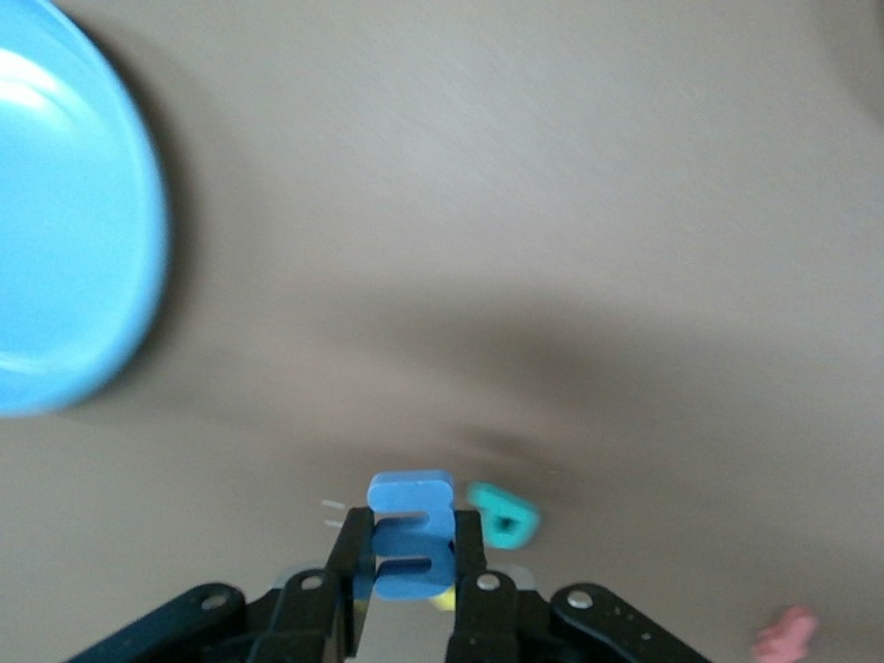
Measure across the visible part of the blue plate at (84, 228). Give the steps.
Actual span ≈ 15.8 cm
Edges: (83, 35), (83, 397)
Apparent span = 397 - 35 = 362 px
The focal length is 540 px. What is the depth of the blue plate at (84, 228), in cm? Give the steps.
Distance from the camera = focal length · actual span / apparent span = 540 · 15.8 / 362 = 23.6 cm
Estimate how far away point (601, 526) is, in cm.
26.4
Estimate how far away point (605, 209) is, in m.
0.232
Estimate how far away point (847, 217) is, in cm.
22.1
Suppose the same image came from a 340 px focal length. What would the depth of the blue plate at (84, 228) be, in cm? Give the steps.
Distance from the camera = focal length · actual span / apparent span = 340 · 15.8 / 362 = 14.8 cm
